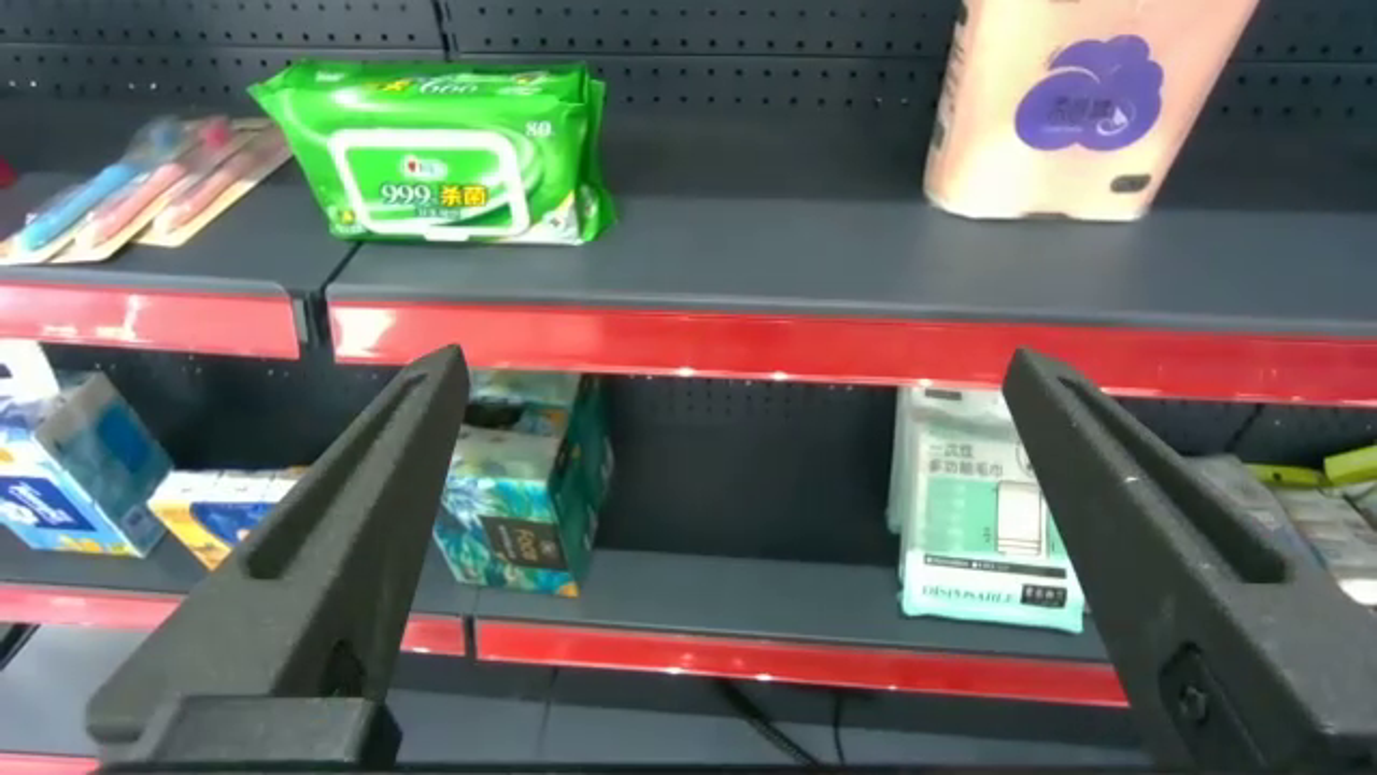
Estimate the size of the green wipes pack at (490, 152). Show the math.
True size ≈ 20.0 cm
Edge pixels: (292, 149), (598, 155)
Size in the image = sqrt((598 - 292)^2 + (155 - 149)^2) = 306 px
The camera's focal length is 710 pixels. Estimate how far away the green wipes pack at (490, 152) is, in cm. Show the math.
Distance = focal length * true size / size in the image = 710 * 20.0 / 306 = 46.4 cm
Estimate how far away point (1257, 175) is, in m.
0.552
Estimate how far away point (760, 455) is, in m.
0.877
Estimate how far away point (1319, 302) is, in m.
0.413
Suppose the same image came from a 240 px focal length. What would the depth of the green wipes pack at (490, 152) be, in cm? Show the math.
Distance = focal length * true size / size in the image = 240 * 20.0 / 306 = 15.7 cm
